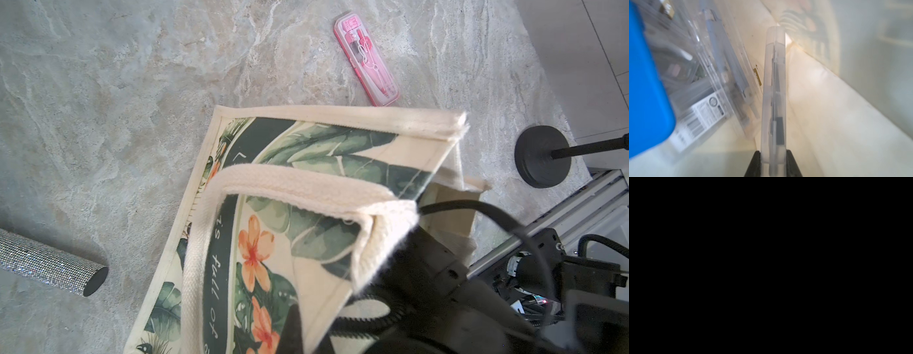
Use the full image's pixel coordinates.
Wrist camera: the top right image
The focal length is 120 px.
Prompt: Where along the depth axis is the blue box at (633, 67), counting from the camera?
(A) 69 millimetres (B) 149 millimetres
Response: A

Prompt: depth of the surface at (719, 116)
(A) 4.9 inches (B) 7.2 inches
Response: A

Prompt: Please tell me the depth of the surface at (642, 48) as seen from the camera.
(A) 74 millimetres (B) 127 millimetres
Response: A

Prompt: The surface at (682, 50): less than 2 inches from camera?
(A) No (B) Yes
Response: A

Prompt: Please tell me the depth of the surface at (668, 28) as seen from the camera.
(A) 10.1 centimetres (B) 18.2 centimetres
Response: A

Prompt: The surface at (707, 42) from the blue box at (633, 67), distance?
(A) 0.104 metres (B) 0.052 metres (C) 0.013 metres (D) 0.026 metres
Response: B

